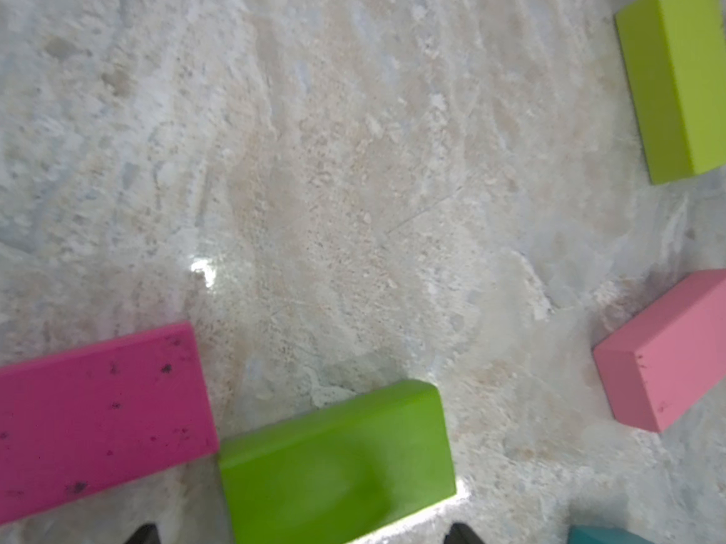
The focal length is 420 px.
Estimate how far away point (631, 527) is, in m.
0.156
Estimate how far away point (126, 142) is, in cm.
10.3
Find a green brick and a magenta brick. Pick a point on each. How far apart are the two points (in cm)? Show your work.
Green brick: pixel (333, 479), depth: about 10.3 cm
Magenta brick: pixel (37, 432), depth: about 8.5 cm
Gap in the image plane: about 6.3 cm
Depth gap = 10.3 - 8.5 = 1.8 cm
Distance = sqrt(gap in the image plane^2 + depth gap^2) = sqrt(6.3^2 + 1.8^2) = 6.6 cm
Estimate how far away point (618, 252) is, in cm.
15.3
